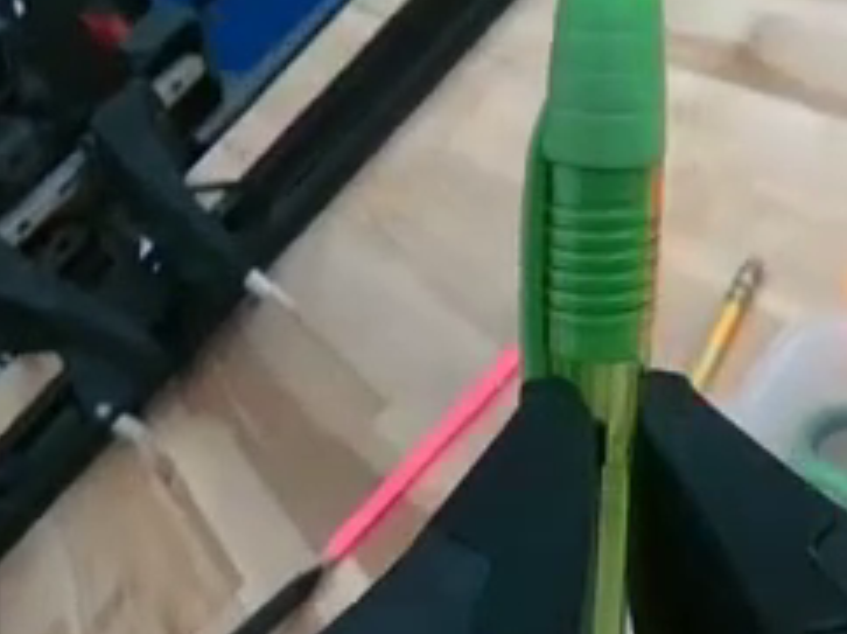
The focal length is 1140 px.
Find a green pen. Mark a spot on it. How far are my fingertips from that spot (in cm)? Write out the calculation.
Where the fingertips would meet: at (597, 421), depth: about 10.9 cm
Green pen: at (600, 50), depth: about 9.6 cm
Ahead = object depth - fingertip depth = 9.6 - 10.9 = -1.3 cm
Right of the fingertips: about -0.1 cm
Down from the fingertips: about -3.4 cm
Total distance = sqrt(ahead^2 + right^2 + down^2) = sqrt((-1.3)^2 + (-0.1)^2 + (-3.4)^2) = 3.6 cm
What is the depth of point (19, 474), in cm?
63.2
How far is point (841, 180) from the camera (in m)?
0.44
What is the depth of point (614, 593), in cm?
9.2
